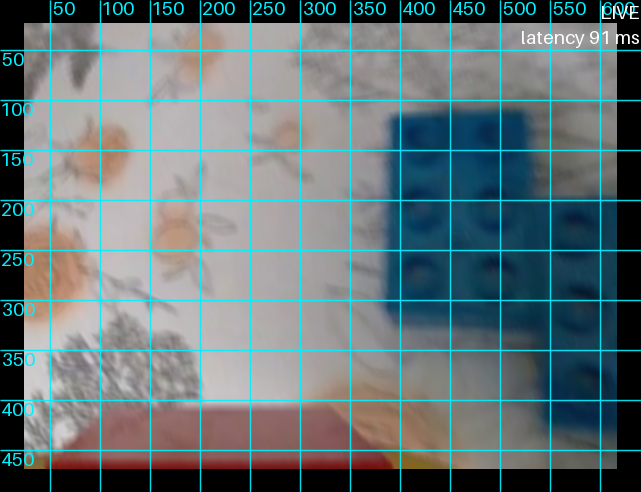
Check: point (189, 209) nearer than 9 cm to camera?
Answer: No.
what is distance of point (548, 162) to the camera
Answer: 19.3 cm.
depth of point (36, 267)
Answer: 21.2 cm.
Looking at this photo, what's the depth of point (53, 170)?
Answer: 22.1 cm.
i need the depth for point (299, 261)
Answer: 19.8 cm.
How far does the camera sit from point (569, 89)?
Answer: 19.8 cm.
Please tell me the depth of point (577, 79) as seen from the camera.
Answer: 19.8 cm.
